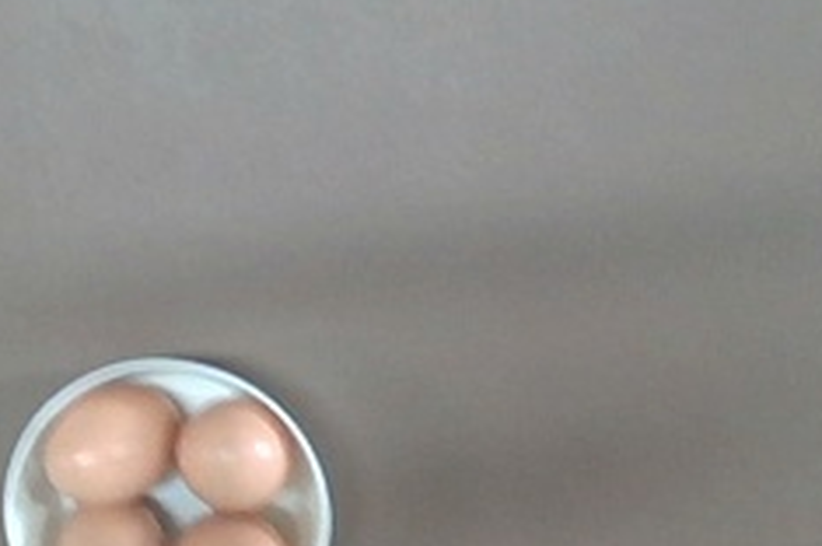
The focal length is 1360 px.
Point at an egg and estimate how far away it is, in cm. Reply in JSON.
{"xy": [106, 456], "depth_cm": 48.8}
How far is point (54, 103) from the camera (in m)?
0.508
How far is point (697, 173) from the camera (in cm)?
51.0
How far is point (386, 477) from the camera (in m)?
0.539
